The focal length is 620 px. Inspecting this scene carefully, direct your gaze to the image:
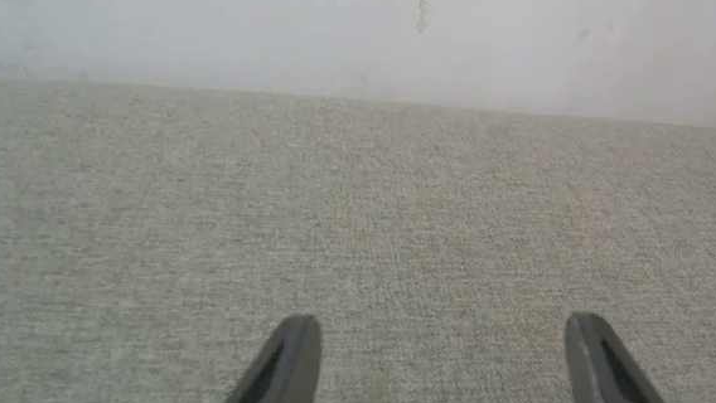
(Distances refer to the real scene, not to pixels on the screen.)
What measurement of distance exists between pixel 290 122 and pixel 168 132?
5.0cm

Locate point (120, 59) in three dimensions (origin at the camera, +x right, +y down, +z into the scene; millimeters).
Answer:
(-142, -85, 414)

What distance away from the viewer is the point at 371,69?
1.371 ft

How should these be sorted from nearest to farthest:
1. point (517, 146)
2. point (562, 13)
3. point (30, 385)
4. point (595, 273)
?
point (30, 385) → point (595, 273) → point (517, 146) → point (562, 13)

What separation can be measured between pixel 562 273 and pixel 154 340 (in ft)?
0.412

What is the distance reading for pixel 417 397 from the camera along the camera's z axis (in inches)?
6.31

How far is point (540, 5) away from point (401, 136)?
0.557ft

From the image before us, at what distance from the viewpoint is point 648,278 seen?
0.657 feet

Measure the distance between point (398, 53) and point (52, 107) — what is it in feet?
0.667

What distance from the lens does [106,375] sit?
0.166 meters

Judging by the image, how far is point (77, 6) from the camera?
395 millimetres

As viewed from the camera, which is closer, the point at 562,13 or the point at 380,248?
the point at 380,248

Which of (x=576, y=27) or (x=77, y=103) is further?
(x=576, y=27)

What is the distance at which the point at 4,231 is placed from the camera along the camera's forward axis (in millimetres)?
215

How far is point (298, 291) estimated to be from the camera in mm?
194

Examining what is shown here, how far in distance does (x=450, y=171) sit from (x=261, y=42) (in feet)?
0.639

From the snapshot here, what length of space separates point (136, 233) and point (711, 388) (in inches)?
7.24

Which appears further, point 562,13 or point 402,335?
point 562,13

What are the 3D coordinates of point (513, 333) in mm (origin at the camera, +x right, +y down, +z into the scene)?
(46, 39, 179)

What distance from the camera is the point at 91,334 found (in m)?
0.178

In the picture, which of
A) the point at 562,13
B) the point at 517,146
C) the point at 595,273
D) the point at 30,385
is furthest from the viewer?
the point at 562,13

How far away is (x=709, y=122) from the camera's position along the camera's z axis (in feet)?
1.450

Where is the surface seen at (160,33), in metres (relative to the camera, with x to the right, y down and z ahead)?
(-0.116, -0.100, 0.404)
